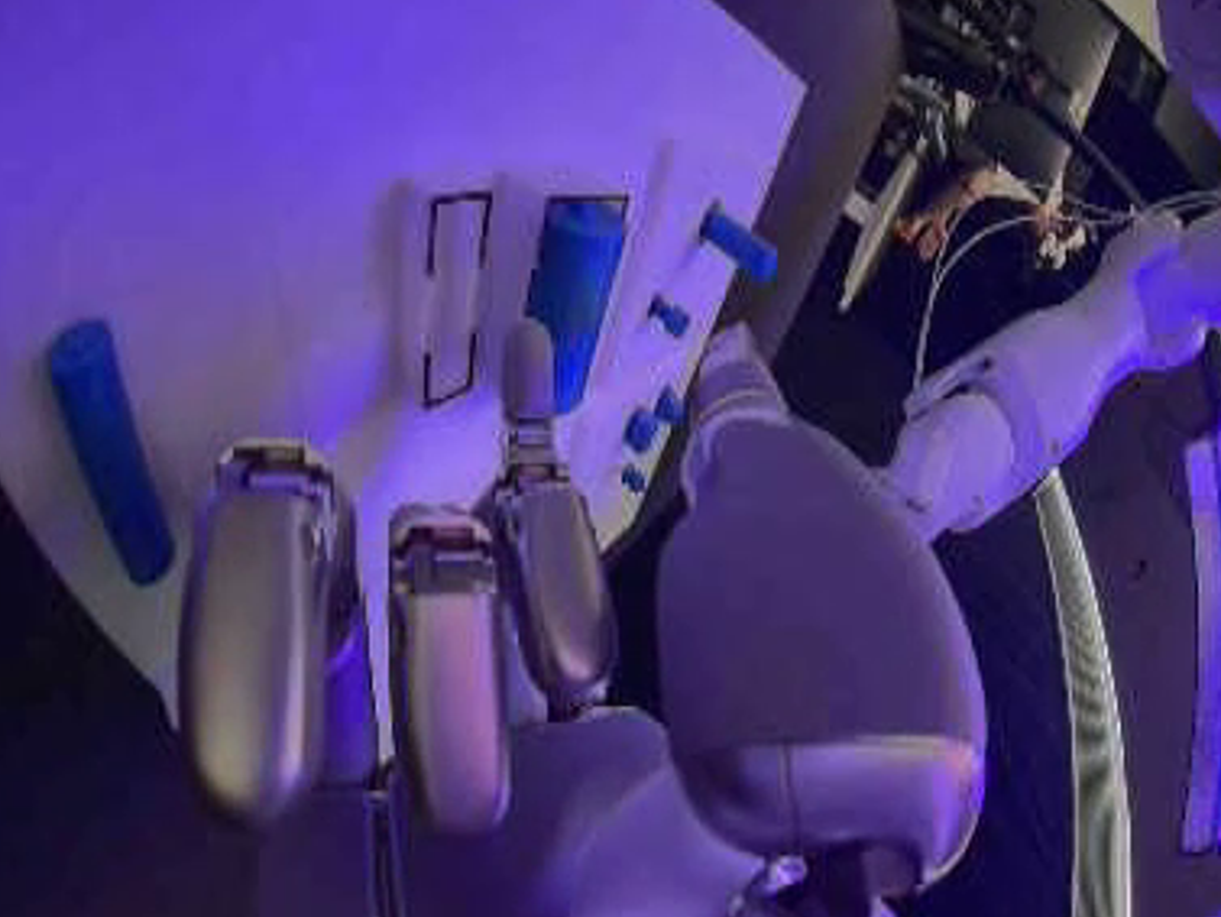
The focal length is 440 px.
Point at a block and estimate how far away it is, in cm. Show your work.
Position in the image: (574, 286)
Endpoints: (528, 291), (608, 308)
Span in pixels = √((608 − 528)² + (308 − 291)²) = 82 px
True span ≈ 2.6 cm
Depth = focal length × true span ÷ span in pixels = 440 × 2.6 ÷ 82 = 14.0 cm
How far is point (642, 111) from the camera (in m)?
0.15
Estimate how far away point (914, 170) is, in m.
1.15
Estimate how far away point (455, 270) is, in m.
0.11
